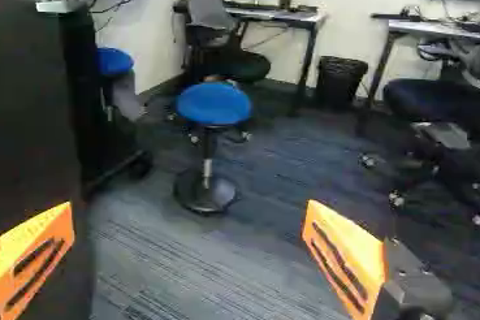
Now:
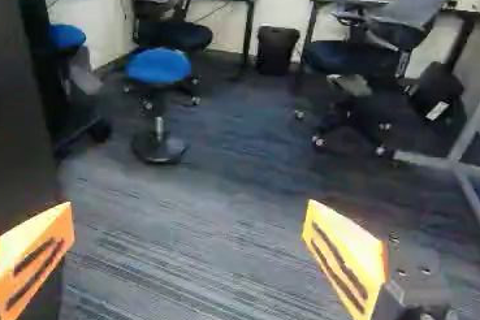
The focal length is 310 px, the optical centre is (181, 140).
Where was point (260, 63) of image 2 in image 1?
[319, 96]
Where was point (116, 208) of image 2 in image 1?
[151, 268]
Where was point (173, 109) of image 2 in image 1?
[221, 146]
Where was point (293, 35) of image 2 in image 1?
[359, 68]
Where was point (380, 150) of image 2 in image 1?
[479, 219]
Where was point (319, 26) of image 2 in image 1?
[395, 60]
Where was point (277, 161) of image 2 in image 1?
hidden
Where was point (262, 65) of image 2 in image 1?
[320, 99]
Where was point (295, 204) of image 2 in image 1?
hidden
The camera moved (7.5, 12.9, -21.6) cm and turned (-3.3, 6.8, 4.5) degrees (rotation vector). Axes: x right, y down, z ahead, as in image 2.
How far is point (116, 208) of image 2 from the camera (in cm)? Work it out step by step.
In image 1: (151, 268)
Lens distortion: small
Without the rotation = (151, 268) rotated by (3.3, -6.8, -4.5) degrees = (124, 253)
Disparity in y = 253 - 208 = 45 px
Pixels from centre = 253 - 140 = 113 px
Depth = (focal length * move down - pixels from centre * move ahead) / disparity = (310 * 12.9 - 113 * (-21.6)) / 45 = (3999 - (-2440.8)) / 45 = 6439.8 / 45 = 143.1 cm
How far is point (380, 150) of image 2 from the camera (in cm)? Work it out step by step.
In image 1: (479, 219)
Lens distortion: too large to triangulate
Estimated depth ≈ 185.6 cm
